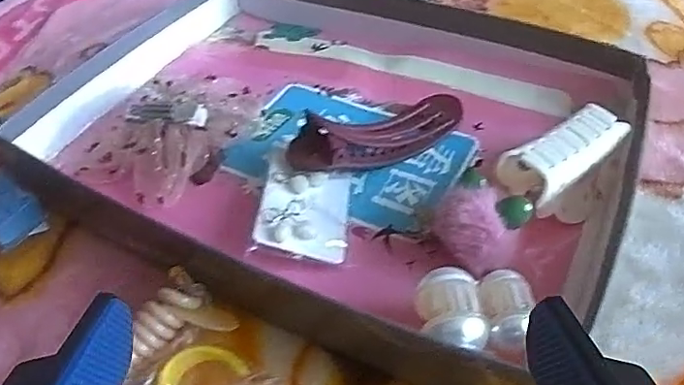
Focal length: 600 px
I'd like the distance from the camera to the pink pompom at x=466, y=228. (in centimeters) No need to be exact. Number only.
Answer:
23
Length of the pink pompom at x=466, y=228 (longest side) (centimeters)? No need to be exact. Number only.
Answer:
4
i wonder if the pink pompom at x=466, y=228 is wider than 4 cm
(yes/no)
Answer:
No
